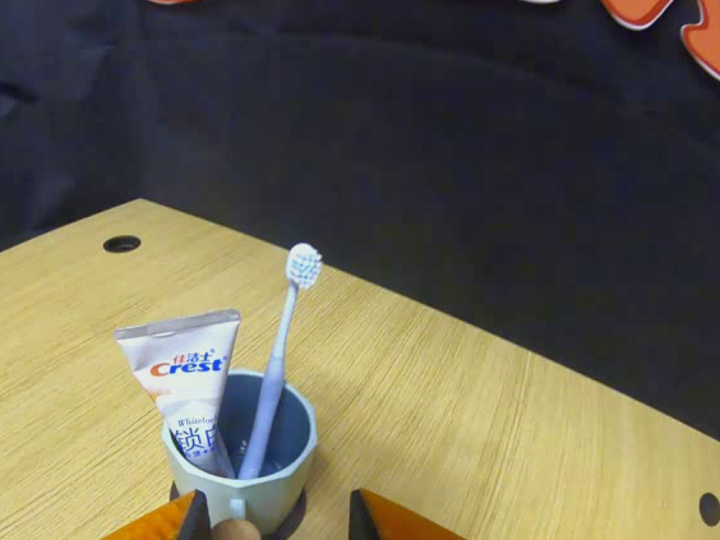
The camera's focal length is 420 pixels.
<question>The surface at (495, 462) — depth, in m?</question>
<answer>Roughly 0.350 metres.</answer>
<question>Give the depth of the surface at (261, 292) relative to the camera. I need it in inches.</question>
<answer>Its depth is about 21.0 inches.</answer>
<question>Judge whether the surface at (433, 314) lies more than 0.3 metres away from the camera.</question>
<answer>yes</answer>
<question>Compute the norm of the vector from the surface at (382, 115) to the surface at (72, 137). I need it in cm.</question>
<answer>My estimate is 62.3 centimetres.</answer>
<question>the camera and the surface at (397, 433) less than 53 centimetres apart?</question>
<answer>yes</answer>
